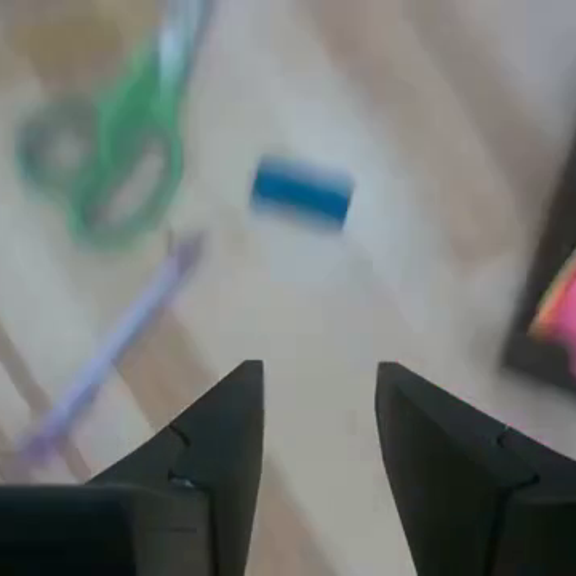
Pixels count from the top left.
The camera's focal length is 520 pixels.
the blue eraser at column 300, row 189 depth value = 0.266 m
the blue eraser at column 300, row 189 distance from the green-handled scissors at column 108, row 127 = 0.100 m
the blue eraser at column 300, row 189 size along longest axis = 0.049 m
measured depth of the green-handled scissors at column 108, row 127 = 0.256 m
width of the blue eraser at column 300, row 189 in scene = 0.025 m
